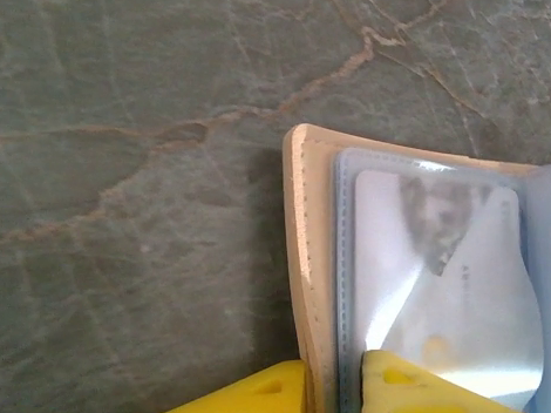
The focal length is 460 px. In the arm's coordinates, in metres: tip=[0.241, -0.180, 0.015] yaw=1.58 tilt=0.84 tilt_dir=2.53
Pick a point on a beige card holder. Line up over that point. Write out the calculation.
Beige card holder: at (310, 146)
Spot straight below the gripper: (340, 381)
Error right in the image ≈ -0.006 m
Error up in the image ≈ 0.050 m
Image right, in the arm's axes = (cos(yaw), sin(yaw)) = (cos(1.58), sin(1.58)) = (-0.009, 1.000)
Image up, in the arm's axes = (-sin(yaw), cos(yaw)) = (-1.000, -0.009)
Move = error right · image right + error up · image up = -0.006 · (-0.009, 1.000) + 0.050 · (-1.000, -0.009) = (-0.050, -0.006) m
Target = tip + move = (0.241, -0.180) + (-0.050, -0.006) = (0.191, -0.186) m
Distance to move = √((-0.050)² + (-0.006)²) = 0.050 m
Lined up before the move (within 0.02 m)? 0.050 ≥ 0.02, so no
